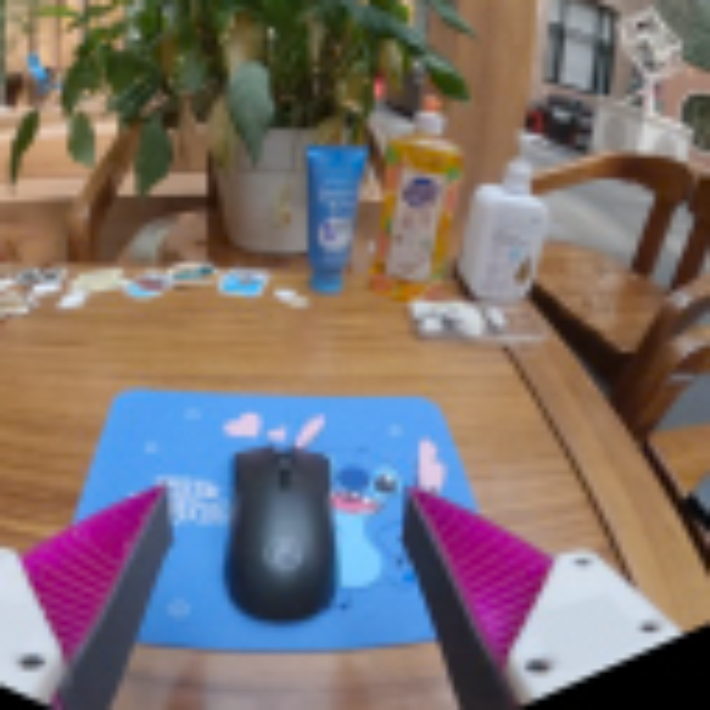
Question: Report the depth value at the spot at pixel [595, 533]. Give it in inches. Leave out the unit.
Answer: 11.8

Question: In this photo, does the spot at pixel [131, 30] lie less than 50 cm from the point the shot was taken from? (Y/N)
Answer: N

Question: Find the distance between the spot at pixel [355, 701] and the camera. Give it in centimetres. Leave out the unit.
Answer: 19.7

